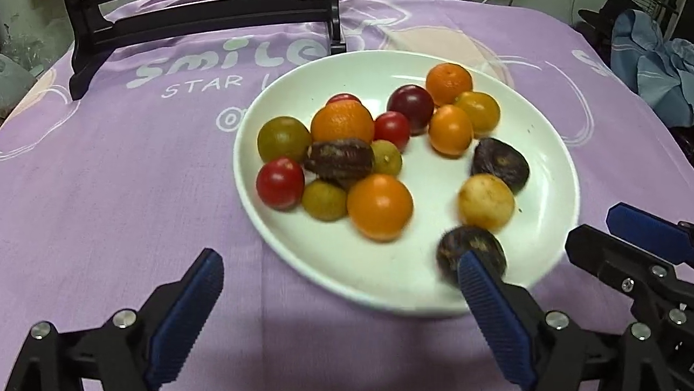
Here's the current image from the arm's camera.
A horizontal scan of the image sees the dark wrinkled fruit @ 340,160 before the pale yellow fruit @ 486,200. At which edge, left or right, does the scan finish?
right
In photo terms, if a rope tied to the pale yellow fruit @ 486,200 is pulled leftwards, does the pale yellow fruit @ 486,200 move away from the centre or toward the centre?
toward the centre
